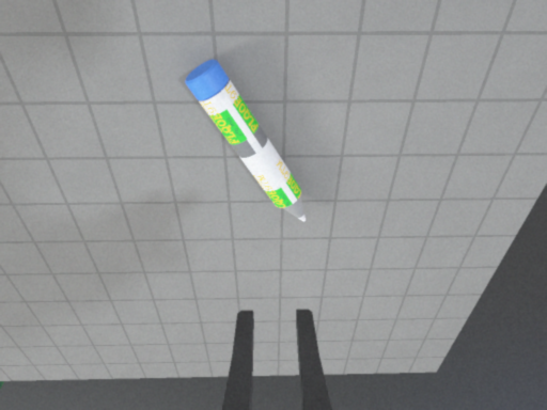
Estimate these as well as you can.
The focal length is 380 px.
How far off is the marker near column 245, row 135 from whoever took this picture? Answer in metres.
around 0.197 m
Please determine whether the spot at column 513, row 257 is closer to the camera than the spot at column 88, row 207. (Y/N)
N
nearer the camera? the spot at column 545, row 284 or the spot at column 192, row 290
the spot at column 192, row 290
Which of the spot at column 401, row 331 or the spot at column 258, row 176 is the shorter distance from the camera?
the spot at column 258, row 176
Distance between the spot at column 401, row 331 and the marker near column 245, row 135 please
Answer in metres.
around 0.257 m
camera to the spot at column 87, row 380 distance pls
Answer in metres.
around 2.094 m
